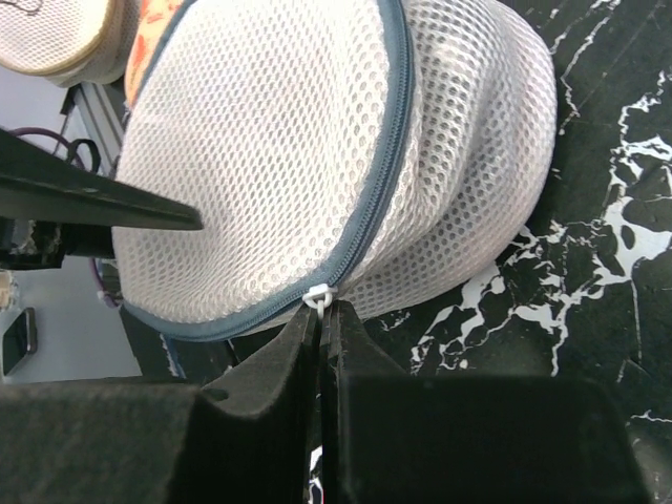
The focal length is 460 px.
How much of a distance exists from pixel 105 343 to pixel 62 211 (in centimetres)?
42.1

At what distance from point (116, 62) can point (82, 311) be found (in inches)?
11.77

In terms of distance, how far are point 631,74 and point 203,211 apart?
7.35 inches

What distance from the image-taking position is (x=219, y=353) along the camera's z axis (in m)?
0.366

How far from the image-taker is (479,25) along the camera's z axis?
5.90 inches

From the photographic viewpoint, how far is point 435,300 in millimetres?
241

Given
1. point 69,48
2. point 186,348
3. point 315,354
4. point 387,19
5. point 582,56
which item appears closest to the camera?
point 315,354

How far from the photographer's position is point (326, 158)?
0.151 metres

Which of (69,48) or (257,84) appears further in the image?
(69,48)

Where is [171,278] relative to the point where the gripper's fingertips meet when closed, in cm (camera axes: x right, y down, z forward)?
(-5.9, -0.8, 2.7)

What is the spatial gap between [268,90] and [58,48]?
0.410m

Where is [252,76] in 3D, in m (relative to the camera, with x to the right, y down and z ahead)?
(-0.033, -0.069, 0.179)

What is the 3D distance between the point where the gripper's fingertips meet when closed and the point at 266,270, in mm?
23

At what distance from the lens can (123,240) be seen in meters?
0.196

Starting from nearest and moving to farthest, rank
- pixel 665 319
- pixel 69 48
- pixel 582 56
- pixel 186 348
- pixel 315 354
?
1. pixel 315 354
2. pixel 665 319
3. pixel 582 56
4. pixel 186 348
5. pixel 69 48

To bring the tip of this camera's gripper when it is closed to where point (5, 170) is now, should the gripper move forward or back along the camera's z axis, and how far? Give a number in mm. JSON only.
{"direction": "back", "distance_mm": 27}

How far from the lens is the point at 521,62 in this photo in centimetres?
17.0

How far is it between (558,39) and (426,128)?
117 mm

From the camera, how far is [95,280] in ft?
1.806

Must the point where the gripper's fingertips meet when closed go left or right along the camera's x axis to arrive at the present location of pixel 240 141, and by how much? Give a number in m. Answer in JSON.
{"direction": "left", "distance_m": 0.033}

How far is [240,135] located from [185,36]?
0.062 metres

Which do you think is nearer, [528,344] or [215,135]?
[215,135]

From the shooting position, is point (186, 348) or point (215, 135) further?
point (186, 348)

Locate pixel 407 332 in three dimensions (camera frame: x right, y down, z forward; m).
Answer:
(0.040, 0.044, 0.250)

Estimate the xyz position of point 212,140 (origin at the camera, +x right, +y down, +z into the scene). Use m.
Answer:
(-0.050, -0.045, 0.186)

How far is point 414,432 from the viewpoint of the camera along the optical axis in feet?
0.103

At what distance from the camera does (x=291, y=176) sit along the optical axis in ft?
0.526
